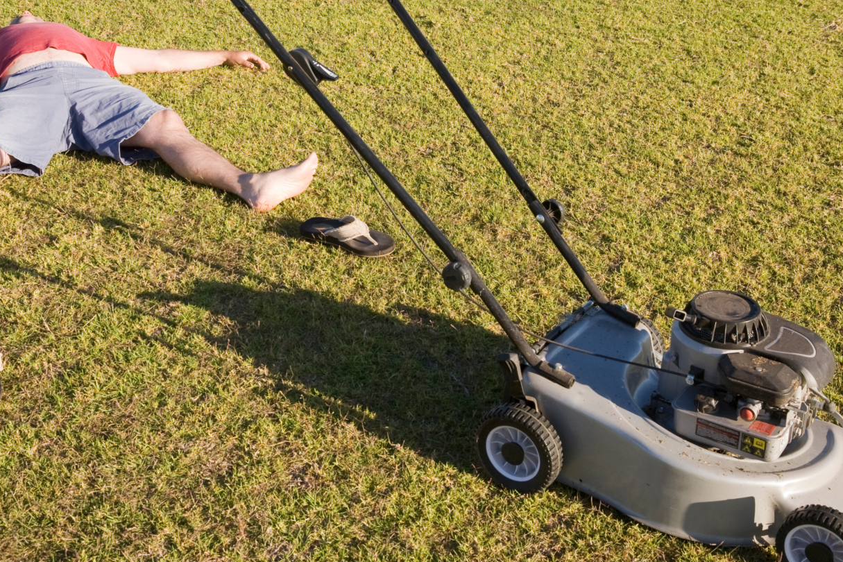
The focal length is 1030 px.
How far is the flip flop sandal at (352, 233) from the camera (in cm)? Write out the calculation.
Edge pixels: (302, 222), (392, 252)
Actual span: about 37.2 cm
Span in the image = sqrt((392 - 302)^2 + (252 - 222)^2) = 95 px
Depth = focal length * actual span / span in the image = 1030 * 37.2 / 95 = 403.3 cm
